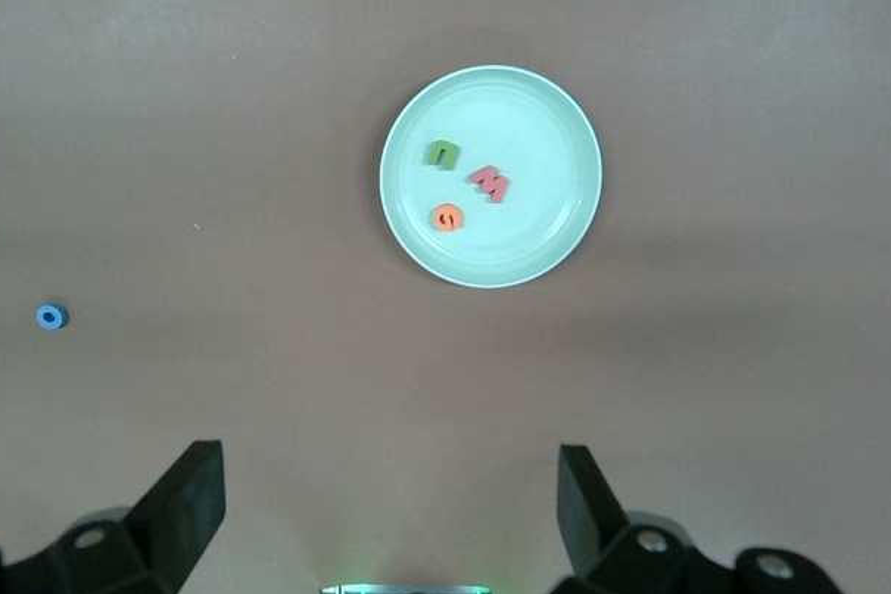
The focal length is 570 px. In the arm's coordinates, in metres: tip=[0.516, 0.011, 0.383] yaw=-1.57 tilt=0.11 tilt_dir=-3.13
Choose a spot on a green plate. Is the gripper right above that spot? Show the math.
Green plate: at (554, 130)
Where the gripper would land: (416, 222)
Gap right in the picture ~ 0.125 m
Gap up in the picture ~ 0.083 m
Picture right, in the arm's axes = (cos(yaw), sin(yaw)) = (cos(-1.57), sin(-1.57)) = (0.001, -1.000)
Picture up, in the arm's axes = (-sin(yaw), cos(yaw)) = (1.000, 0.001)
Move = gap right * picture right + gap up * picture up = 0.125 * (0.001, -1.000) + 0.083 * (1.000, 0.001) = (0.083, -0.125) m
Target = tip + move = (0.516, 0.011) + (0.083, -0.125) = (0.599, -0.114) m
Distance to move = sqrt(0.083**2 + (-0.125)**2) = 0.150 m
Lined up (within 0.02 m)? 0.150 >= 0.02, so no
